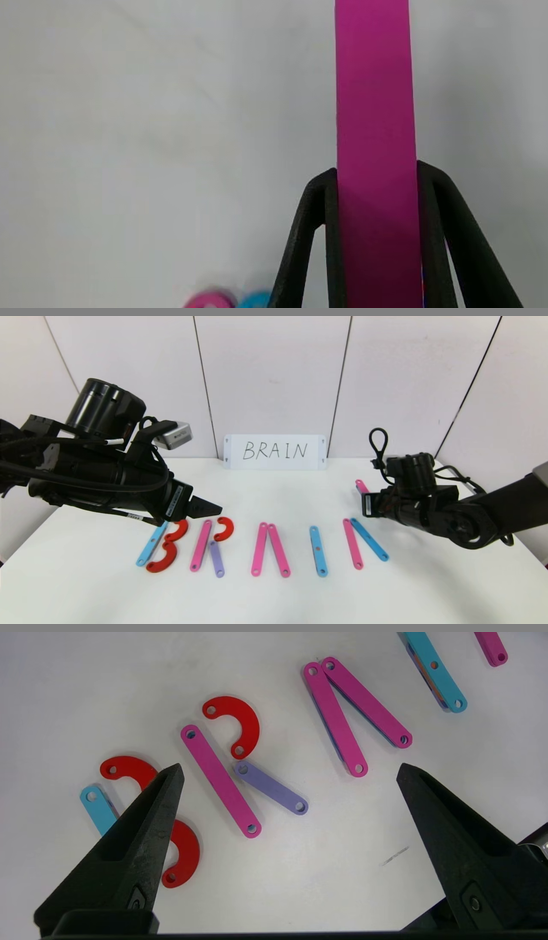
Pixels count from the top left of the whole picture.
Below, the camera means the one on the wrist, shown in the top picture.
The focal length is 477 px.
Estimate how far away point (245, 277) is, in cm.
17.0
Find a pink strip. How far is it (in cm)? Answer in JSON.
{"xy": [375, 117], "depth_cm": 12.4}
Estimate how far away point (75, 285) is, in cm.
17.0
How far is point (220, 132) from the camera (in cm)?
18.0
